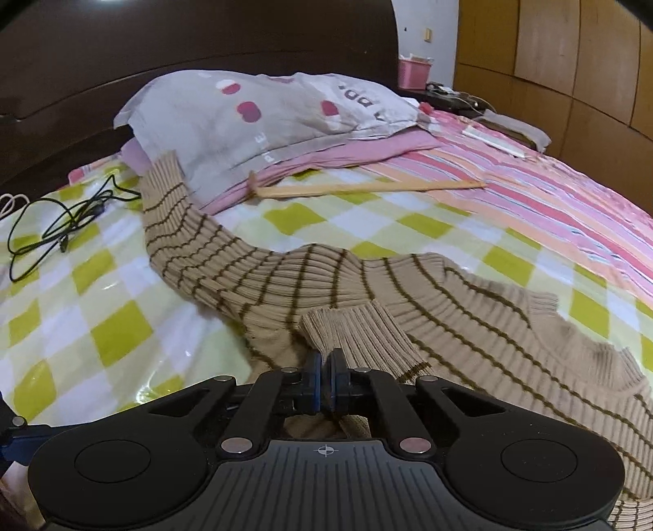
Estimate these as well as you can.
what depth is the spot at (197,313) at -> about 9.1 in
what depth is the spot at (411,224) at -> about 13.7 in
what depth is the spot at (256,431) at -> about 2.4 in
what depth is the spot at (78,197) at -> about 15.9 in
what depth is the spot at (324,132) at -> about 18.6 in
